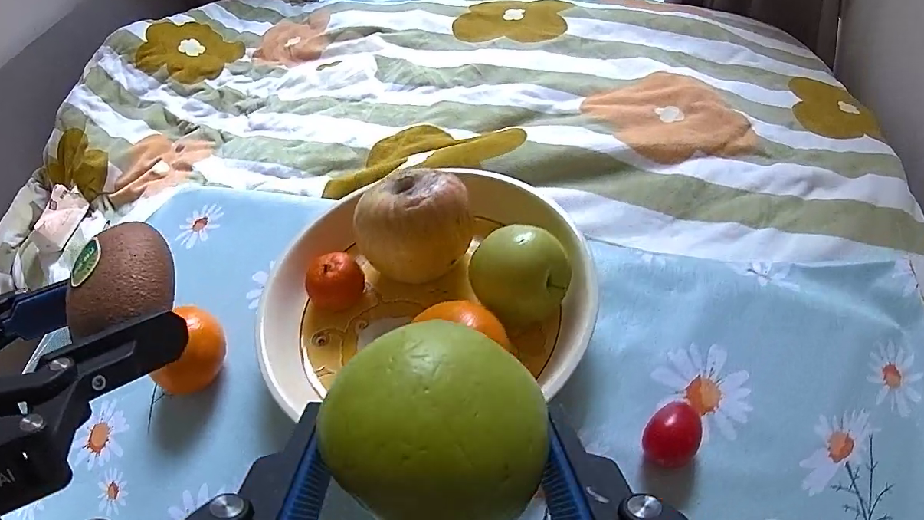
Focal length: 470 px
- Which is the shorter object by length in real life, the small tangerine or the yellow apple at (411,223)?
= small tangerine
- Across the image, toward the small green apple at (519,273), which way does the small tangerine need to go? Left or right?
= right
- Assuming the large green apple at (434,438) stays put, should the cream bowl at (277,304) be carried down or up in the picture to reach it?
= down
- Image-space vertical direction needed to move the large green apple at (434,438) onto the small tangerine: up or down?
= up
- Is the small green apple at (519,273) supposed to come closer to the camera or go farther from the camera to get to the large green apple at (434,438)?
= closer
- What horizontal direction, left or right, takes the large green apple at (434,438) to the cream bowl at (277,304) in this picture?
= left
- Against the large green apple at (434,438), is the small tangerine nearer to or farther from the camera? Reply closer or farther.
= farther
